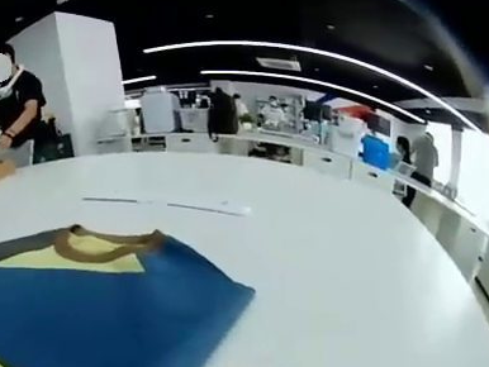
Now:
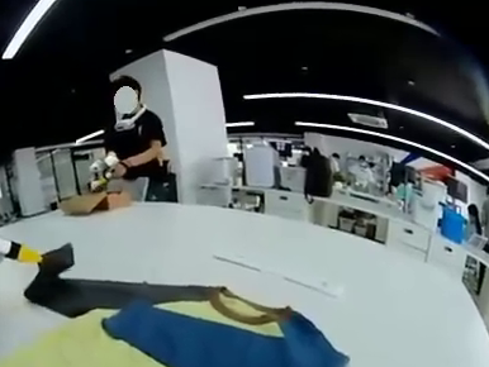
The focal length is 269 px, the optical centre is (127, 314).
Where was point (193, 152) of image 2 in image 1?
[87, 110]
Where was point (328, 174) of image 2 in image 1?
[233, 110]
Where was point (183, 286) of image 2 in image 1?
[31, 236]
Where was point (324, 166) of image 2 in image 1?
[228, 103]
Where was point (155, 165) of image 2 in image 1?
[38, 126]
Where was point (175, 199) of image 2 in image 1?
[73, 160]
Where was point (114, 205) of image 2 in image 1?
out of view
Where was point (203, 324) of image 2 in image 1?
[32, 275]
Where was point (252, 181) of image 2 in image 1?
[151, 128]
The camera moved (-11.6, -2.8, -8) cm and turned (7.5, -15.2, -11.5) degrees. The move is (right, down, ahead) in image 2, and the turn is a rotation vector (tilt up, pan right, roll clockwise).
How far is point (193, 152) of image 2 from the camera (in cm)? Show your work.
Match in image 1: (87, 110)
Lens distortion: too large to triangulate
Estimated depth ≈ 260.0 cm
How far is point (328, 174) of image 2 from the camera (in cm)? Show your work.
Match in image 1: (233, 110)
Lens distortion: too large to triangulate
Estimated depth ≈ 157.2 cm
